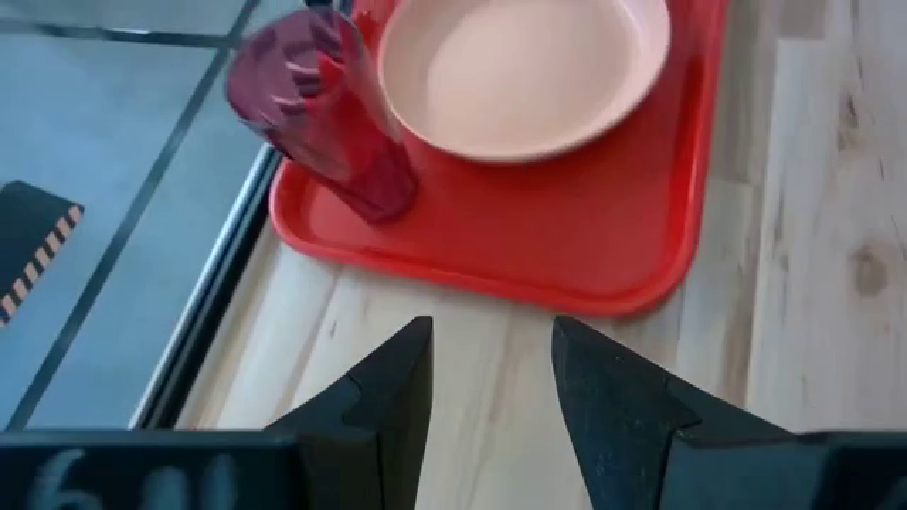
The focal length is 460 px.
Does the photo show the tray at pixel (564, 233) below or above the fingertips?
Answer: In the photo, the tray at pixel (564, 233) is above the fingertips.
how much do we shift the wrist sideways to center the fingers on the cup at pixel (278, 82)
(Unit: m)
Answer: To be in line with the cup at pixel (278, 82), the fingertips should slide 0.13 m left.
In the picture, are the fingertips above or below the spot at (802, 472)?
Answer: In the picture, the fingertips are above the spot at (802, 472).
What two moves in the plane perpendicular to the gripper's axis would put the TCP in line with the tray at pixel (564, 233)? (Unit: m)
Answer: Aligning the claw with the tray at pixel (564, 233) in gripper coordinates takes 0.07 m right and 0.05 m down.
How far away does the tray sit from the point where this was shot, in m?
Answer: From the viewpoint of this photo, the tray is 0.36 m away.
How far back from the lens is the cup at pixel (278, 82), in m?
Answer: Measured from the camera, the cup at pixel (278, 82) is 0.30 m away.
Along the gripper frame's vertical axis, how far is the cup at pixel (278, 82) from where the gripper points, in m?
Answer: In the end effector frame, the vertical misalignment between the approach axis and the cup at pixel (278, 82) is 0.06 m up.
